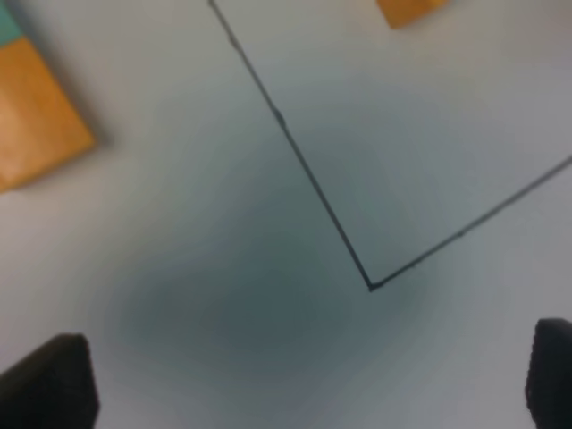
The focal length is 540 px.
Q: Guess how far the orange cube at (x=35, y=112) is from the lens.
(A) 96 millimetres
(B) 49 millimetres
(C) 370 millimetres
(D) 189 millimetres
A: (D)
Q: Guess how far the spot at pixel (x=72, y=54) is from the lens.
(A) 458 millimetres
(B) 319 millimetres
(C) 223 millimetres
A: (C)
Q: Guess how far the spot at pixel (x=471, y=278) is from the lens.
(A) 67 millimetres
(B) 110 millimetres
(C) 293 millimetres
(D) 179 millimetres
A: (C)
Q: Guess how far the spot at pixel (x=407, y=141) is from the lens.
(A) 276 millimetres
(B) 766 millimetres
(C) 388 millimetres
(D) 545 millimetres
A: (A)
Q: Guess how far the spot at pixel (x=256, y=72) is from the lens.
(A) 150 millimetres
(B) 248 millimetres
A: (B)
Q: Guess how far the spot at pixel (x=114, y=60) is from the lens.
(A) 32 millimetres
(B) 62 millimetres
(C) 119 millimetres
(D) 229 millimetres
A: (D)
